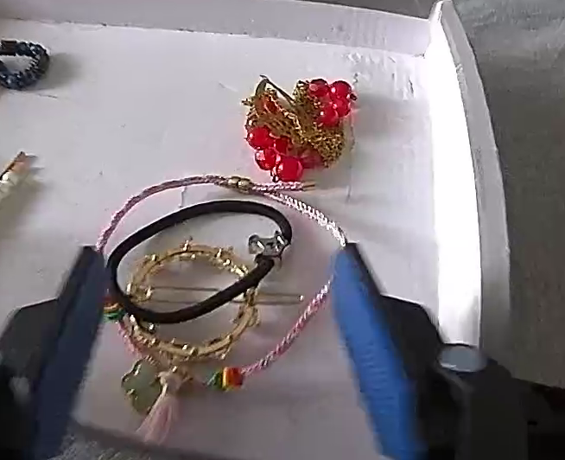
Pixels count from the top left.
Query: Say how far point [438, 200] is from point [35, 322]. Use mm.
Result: 140mm.
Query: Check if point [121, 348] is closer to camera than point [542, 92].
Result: Yes.
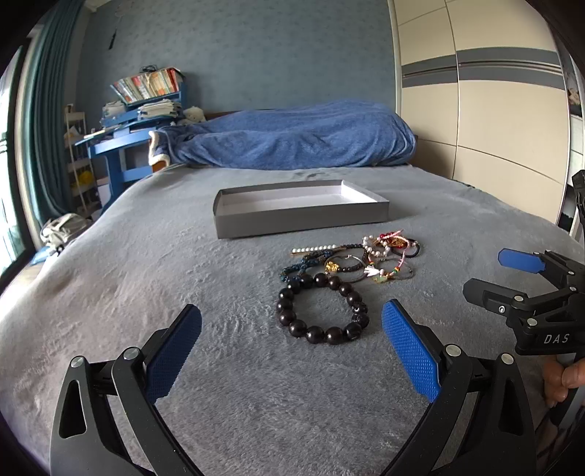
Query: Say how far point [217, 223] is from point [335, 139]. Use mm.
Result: 941mm.
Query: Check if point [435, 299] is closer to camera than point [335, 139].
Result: Yes.
